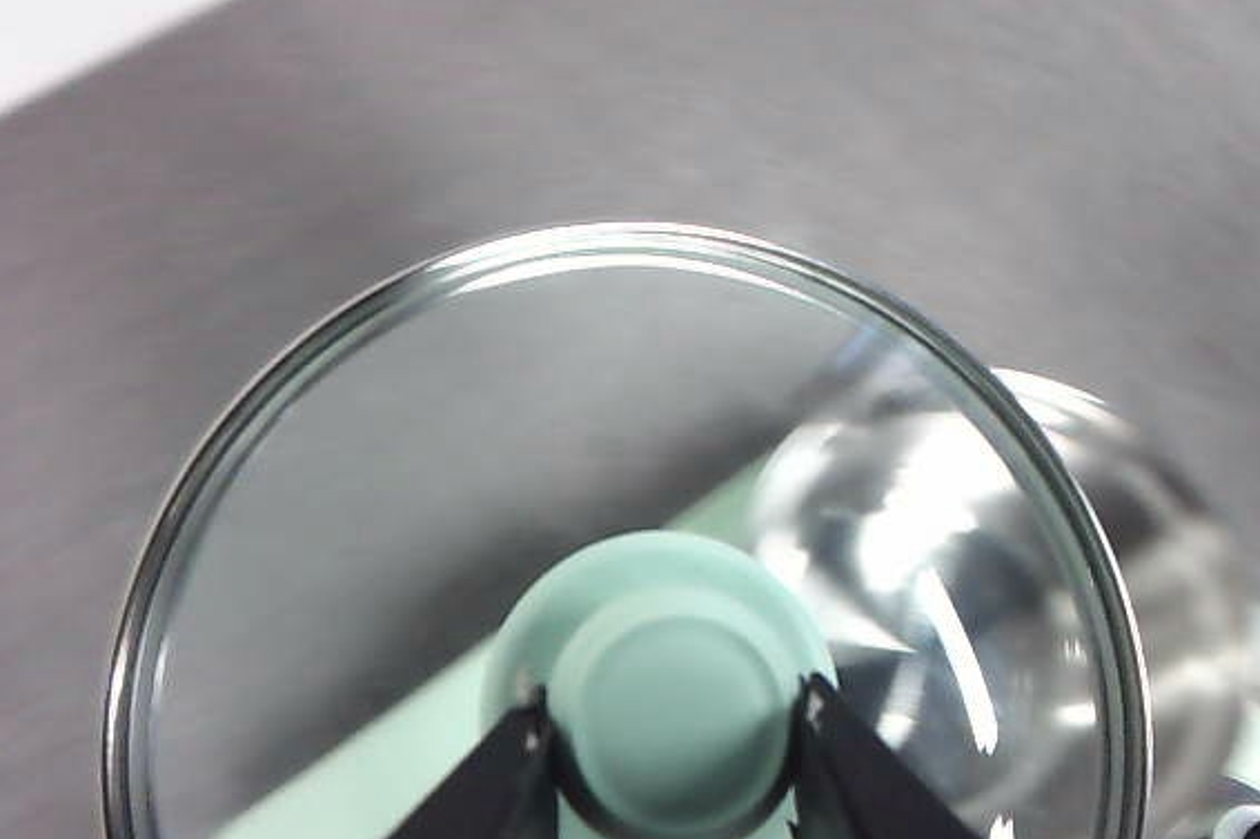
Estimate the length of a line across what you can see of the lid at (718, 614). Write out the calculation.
Actual size ≈ 15.4 cm
Edge pixels: (125, 614), (1127, 614)
Size in the image = 1127 - 125 = 1002 px
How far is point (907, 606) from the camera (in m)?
0.174
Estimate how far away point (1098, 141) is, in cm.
53.9
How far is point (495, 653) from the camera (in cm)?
12.9
